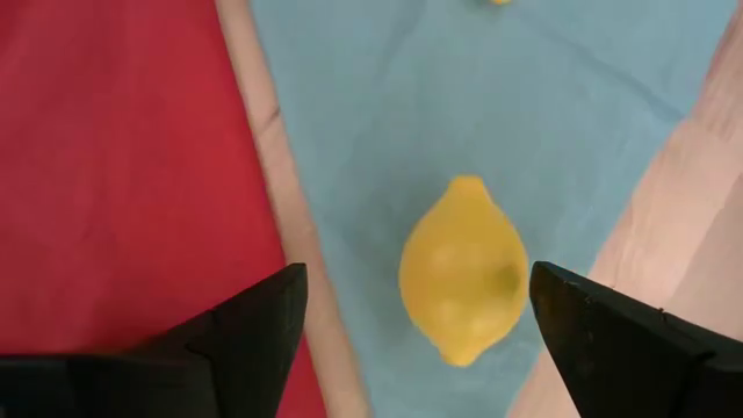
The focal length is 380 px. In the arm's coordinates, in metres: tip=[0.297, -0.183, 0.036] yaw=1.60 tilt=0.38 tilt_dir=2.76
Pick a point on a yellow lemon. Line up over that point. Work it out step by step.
Yellow lemon: at (461, 269)
Going straight down, the gripper lands at: (399, 272)
Offset right in the image ≈ 0.017 m
Offset up in the image ≈ 0.002 m
Image right, in the arm's axes = (cos(yaw), sin(yaw)) = (cos(1.60), sin(1.60)) = (-0.029, 1.000)
Image up, in the arm's axes = (-sin(yaw), cos(yaw)) = (-1.000, -0.029)
Move = offset right × image right + offset up × image up = 0.017 × (-0.029, 1.000) + 0.002 × (-1.000, -0.029) = (-0.002, 0.017) m
Goal = tip + move = (0.297, -0.183) + (-0.002, 0.017) = (0.295, -0.166) m
Distance to move = √((-0.002)² + 0.017²) = 0.017 m
Lined up to begin with (within 0.02 m)? 0.017 < 0.02, so yes
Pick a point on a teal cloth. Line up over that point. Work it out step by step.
Teal cloth: at (383, 105)
Going straight down, the gripper lands at: (399, 272)
Offset right in the image ≈ -0.002 m
Offset up in the image ≈ 0.061 m
Image right, in the arm's axes = (cos(yaw), sin(yaw)) = (cos(1.60), sin(1.60)) = (-0.029, 1.000)
Image up, in the arm's axes = (-sin(yaw), cos(yaw)) = (-1.000, -0.029)
Move = offset right × image right + offset up × image up = -0.002 × (-0.029, 1.000) + 0.061 × (-1.000, -0.029) = (-0.061, -0.004) m
Goal = tip + move = (0.297, -0.183) + (-0.061, -0.004) = (0.236, -0.187) m
Distance to move = √((-0.061)² + (-0.004)²) = 0.061 m
Lined up to begin with (within 0.02 m)? 0.061 ≥ 0.02, so no
